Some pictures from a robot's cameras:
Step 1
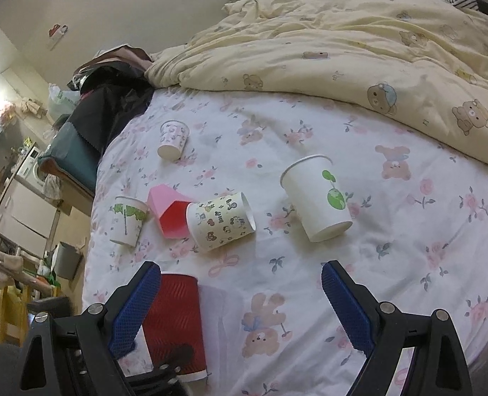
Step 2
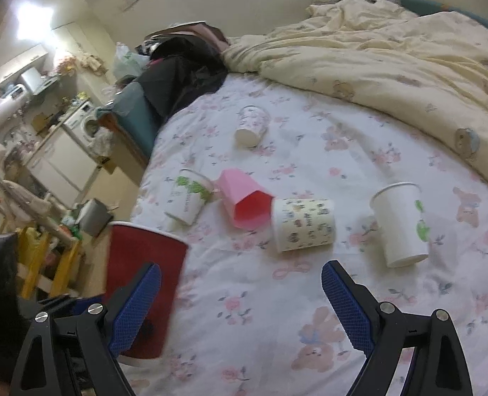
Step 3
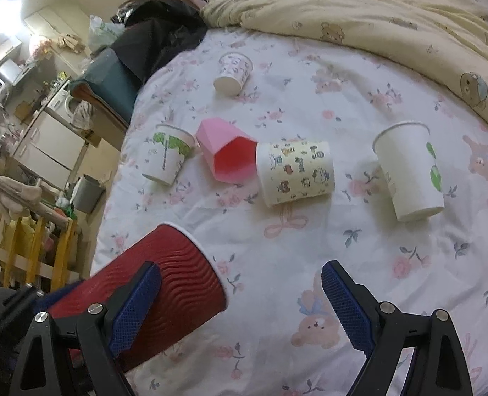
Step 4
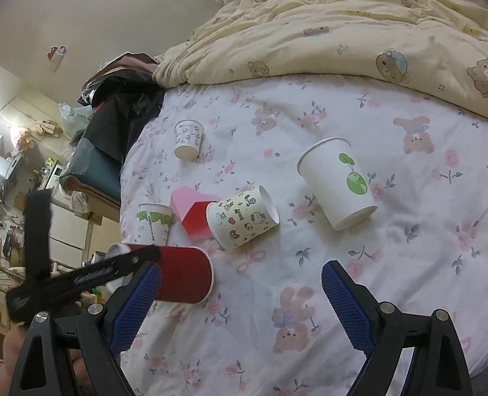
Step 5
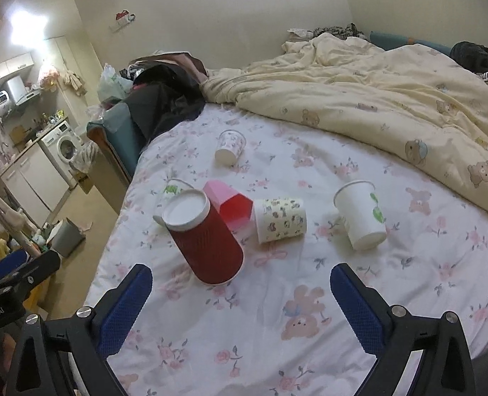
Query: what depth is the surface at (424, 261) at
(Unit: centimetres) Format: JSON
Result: {"estimate_cm": 21.2}
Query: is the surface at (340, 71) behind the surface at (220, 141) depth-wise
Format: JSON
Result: {"estimate": true}
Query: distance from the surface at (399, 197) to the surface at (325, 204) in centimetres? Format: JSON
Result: {"estimate_cm": 13.5}
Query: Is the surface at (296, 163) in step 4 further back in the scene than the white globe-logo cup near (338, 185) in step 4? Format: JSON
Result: {"estimate": true}
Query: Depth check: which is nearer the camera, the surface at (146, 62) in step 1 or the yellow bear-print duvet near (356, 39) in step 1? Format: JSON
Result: {"estimate": "yellow bear-print duvet near (356, 39) in step 1"}
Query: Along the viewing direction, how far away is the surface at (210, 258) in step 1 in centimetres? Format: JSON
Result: {"estimate_cm": 29.4}
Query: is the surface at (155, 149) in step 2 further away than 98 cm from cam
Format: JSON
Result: {"estimate": false}
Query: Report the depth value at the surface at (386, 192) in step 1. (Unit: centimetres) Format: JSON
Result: {"estimate_cm": 22.7}
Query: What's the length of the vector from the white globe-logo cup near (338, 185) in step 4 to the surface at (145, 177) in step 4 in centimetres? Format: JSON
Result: {"estimate_cm": 51.5}
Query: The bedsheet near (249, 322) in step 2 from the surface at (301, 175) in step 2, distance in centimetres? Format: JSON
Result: {"estimate_cm": 24.2}
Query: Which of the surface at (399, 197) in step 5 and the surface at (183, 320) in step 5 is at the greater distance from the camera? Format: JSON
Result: {"estimate": "surface at (399, 197) in step 5"}
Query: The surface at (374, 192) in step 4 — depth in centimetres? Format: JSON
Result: {"estimate_cm": 21.5}
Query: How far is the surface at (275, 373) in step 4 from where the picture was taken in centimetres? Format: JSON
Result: {"estimate_cm": 17.9}
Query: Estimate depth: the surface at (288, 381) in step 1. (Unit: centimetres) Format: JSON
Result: {"estimate_cm": 15.8}
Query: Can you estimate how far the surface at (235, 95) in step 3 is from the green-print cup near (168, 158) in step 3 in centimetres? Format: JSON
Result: {"estimate_cm": 18.6}
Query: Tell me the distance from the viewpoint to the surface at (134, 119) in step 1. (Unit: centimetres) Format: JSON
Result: {"estimate_cm": 71.6}
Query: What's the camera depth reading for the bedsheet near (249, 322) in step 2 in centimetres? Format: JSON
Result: {"estimate_cm": 23.3}
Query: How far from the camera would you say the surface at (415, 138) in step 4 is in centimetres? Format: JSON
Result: {"estimate_cm": 19.5}
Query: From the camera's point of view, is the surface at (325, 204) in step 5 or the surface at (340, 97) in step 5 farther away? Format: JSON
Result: {"estimate": "surface at (340, 97) in step 5"}
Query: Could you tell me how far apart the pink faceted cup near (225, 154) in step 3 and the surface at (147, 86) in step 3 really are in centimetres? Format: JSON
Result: {"estimate_cm": 48.9}
